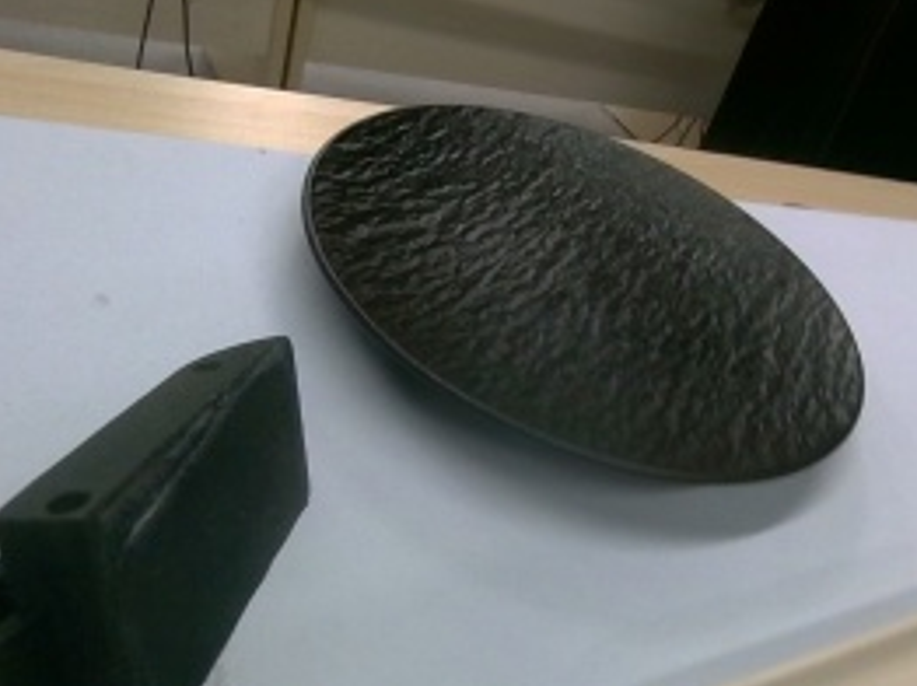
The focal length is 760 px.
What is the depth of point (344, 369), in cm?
21.7
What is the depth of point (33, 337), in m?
0.186
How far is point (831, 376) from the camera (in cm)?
27.3
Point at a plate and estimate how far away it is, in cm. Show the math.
Position in the image: (579, 295)
Opposite edges: (315, 159), (853, 428)
Size in pixels = √((853 − 315)² + (428 − 159)²) = 602 px
Physical size ≈ 19.9 cm
Depth = focal length × physical size / size in pixels = 760 × 19.9 / 602 = 25.1 cm
